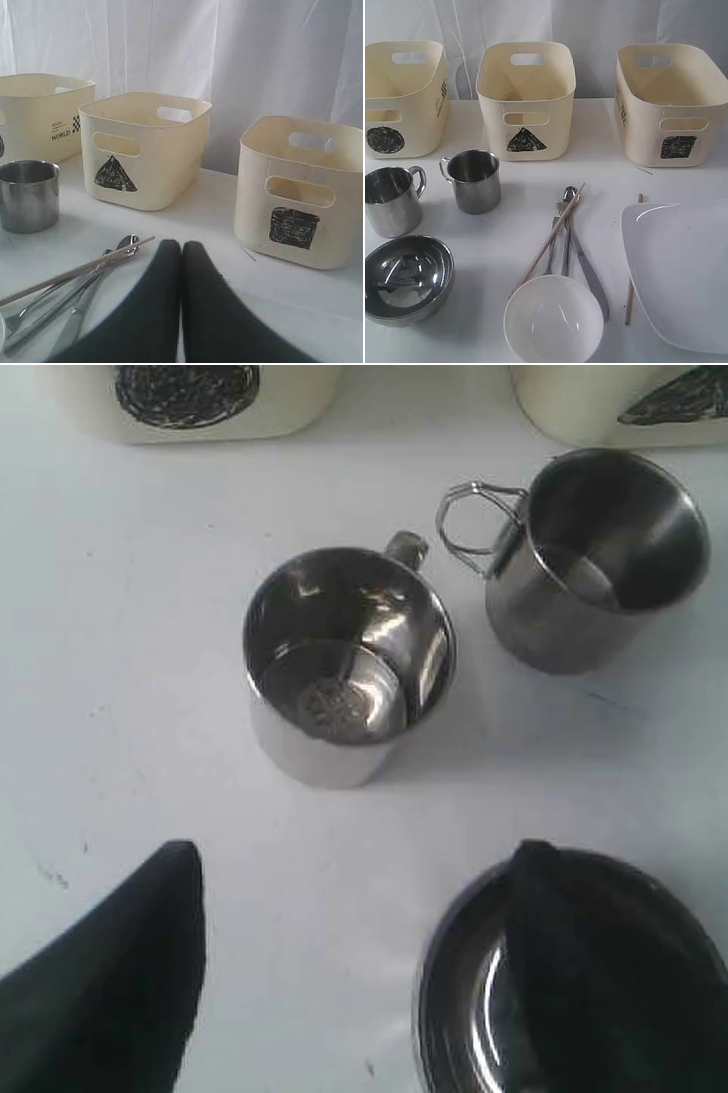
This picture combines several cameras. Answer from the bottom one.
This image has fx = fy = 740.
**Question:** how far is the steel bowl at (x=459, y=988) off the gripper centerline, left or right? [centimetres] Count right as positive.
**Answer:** 4.2

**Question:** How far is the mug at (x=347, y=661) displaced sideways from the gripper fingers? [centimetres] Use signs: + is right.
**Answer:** -0.2

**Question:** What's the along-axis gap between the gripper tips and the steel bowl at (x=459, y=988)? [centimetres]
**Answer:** 13.7

